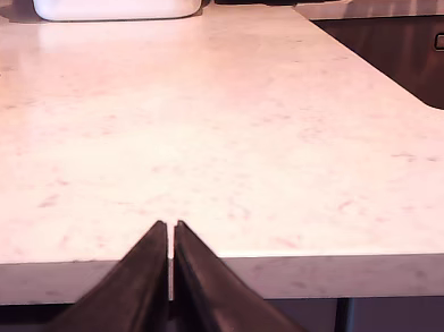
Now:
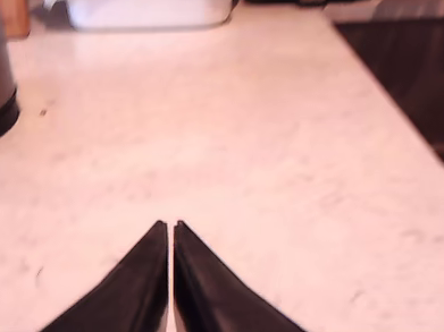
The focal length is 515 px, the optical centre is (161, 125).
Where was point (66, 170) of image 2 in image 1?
[16, 116]
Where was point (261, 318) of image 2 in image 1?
on the gripper
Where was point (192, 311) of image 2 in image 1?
on the gripper
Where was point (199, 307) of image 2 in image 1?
on the gripper
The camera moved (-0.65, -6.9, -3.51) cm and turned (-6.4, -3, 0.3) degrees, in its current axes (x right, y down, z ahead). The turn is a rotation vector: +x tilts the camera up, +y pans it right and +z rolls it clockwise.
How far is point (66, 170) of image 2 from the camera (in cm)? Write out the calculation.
Match in image 1: (16, 116)
Lens distortion: small
Without the rotation = (16, 116) rotated by (6.4, 3, -0.3) degrees = (43, 59)
Disparity in y = 59 - 170 = -111 px
Pixels from centre = 59 - 125 = -66 px
Depth = (focal length · move down - pixels from centre · move ahead) / disparity = (515 · (-6.9) - (-66) · (-3.51)) / (-111) = (-3553.5 - 231.66) / (-111) = -3785.16 / (-111) = 34.1 cm
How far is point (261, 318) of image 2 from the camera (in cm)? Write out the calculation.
Match in image 1: it moves with the camera, so can't triangulate
Estimated depth ≈ 8.4 cm
